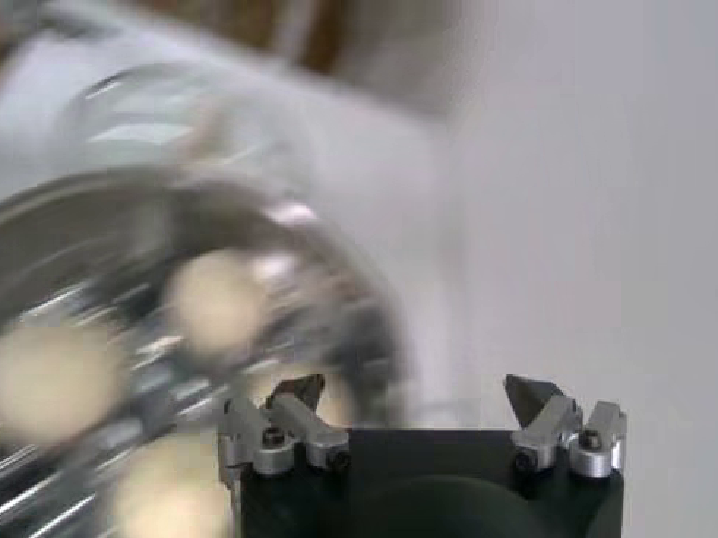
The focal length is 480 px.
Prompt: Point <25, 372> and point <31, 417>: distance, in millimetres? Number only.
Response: 27

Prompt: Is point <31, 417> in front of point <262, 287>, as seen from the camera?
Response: yes

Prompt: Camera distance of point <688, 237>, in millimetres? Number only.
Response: 366

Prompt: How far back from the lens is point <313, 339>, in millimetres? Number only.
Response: 379

